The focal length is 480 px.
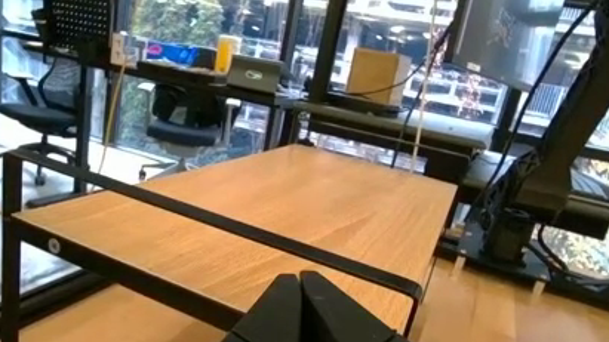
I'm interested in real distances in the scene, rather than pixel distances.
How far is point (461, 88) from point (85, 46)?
1.479m

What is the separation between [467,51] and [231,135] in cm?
192.1

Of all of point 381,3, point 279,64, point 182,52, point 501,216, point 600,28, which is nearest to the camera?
point 600,28

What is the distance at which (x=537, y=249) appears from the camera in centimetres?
75.8

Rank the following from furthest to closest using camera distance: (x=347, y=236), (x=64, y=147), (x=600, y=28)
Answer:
(x=64, y=147)
(x=600, y=28)
(x=347, y=236)

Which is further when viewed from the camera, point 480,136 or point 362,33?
point 362,33

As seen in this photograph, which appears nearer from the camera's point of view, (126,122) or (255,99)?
(255,99)

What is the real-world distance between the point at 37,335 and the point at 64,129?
2349mm

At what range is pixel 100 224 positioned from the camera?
0.235 m

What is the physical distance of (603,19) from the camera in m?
0.584

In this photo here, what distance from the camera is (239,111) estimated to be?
271.7cm

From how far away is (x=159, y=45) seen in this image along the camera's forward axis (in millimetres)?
2073

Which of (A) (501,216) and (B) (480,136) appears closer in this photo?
(A) (501,216)

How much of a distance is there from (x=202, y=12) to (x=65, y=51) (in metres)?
1.380

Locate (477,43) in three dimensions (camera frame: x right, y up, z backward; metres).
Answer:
(0.337, 0.248, -1.006)

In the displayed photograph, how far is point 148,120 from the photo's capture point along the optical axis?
281.2cm

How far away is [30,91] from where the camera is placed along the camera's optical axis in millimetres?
2521

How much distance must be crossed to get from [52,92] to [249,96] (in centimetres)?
131.9

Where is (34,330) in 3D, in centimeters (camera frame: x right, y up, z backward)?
(-21.4, -12.7, -35.1)

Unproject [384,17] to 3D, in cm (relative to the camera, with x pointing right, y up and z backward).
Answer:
(23.3, 45.7, -150.9)

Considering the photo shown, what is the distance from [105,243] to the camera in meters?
0.215

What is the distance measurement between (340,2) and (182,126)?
69.05 inches

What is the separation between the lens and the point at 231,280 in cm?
21.0
